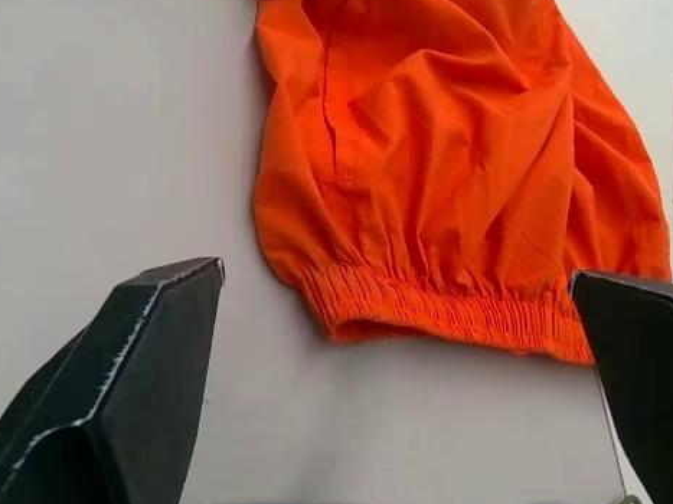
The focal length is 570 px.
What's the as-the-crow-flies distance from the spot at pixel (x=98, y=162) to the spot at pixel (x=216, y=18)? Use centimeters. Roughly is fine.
about 9cm

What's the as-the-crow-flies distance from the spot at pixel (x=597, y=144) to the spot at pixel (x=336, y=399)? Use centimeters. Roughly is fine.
about 24cm

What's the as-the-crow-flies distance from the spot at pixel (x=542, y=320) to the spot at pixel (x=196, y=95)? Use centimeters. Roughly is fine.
about 19cm

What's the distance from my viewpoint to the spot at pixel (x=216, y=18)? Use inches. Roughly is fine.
about 10in

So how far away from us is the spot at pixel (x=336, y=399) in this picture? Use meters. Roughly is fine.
about 0.22m

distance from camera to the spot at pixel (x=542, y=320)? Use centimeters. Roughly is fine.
about 27cm

